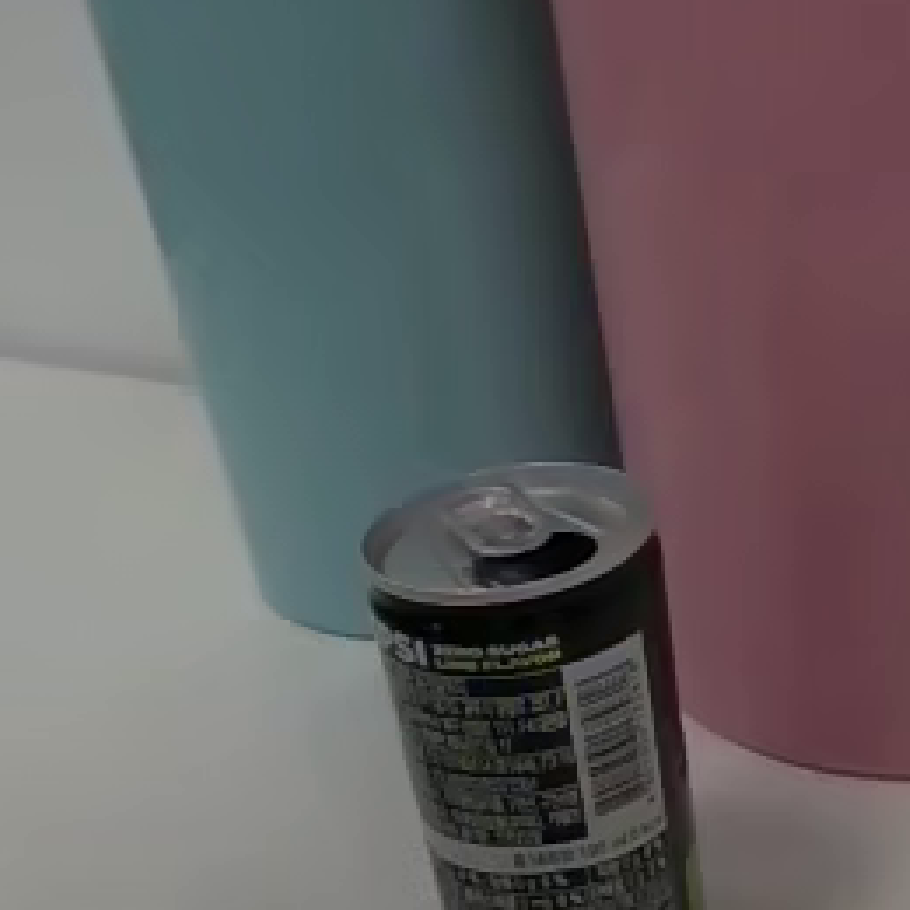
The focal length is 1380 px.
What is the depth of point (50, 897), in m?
0.334
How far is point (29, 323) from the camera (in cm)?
77.5
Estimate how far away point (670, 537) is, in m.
0.341
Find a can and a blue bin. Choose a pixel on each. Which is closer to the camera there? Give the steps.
Can: pixel (526, 656), depth ≈ 22.2 cm
Blue bin: pixel (344, 110), depth ≈ 34.0 cm
Depths: 22.2 < 34.0
Closer to the camera: can
